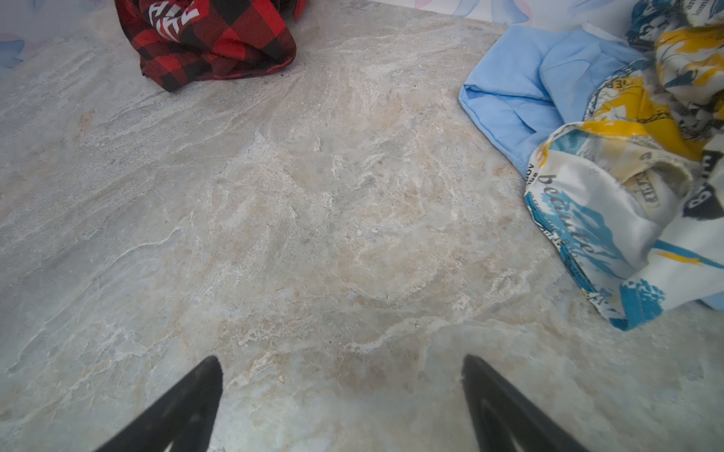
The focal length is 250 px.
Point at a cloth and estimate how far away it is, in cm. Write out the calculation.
Position in the image: (197, 40)
Edge pixels: (132, 45), (295, 45)
Apparent span = 295 - 132 = 163 px
True span ≈ 21.5 cm
Depth = focal length × true span / apparent span = 250 × 21.5 / 163 = 33.0 cm
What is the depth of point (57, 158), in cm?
31.6
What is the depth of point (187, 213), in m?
0.277
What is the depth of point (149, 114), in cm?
34.4
